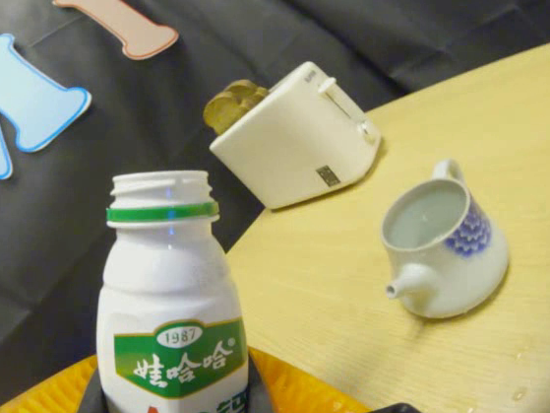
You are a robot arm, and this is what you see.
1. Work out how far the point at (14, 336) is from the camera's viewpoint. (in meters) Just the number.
0.321
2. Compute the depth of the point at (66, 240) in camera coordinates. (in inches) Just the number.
15.6
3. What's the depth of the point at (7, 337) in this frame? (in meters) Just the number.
0.314
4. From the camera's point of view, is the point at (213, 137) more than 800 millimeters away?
No
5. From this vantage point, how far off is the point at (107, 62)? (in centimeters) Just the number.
47.3
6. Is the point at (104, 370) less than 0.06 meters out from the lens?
No
